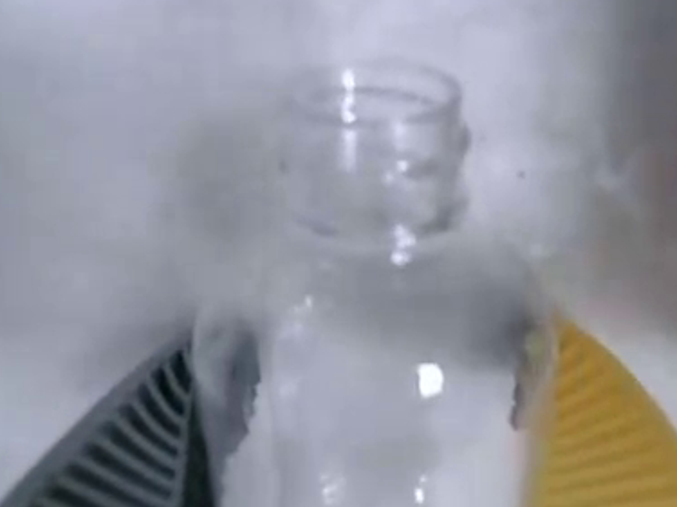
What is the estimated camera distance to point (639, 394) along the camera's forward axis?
0.126 m

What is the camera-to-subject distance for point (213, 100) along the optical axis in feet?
0.354

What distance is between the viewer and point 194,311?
12.9cm

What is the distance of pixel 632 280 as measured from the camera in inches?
4.70

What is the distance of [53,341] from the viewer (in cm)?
12.7

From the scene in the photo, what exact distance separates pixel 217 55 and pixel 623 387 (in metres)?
0.079

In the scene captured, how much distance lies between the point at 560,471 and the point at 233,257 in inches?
2.28

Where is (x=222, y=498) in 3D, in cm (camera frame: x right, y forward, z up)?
(-1.7, 12.7, -3.7)

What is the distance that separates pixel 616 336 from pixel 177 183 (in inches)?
2.73

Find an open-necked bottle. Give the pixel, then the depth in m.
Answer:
(376, 228), 0.130 m

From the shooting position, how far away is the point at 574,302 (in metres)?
0.122

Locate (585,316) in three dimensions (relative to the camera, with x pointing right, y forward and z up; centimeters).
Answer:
(3.7, 12.3, -0.9)

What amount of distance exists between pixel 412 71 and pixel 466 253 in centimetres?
3.5

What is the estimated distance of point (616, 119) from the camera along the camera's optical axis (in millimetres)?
108

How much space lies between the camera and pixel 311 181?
0.127 meters
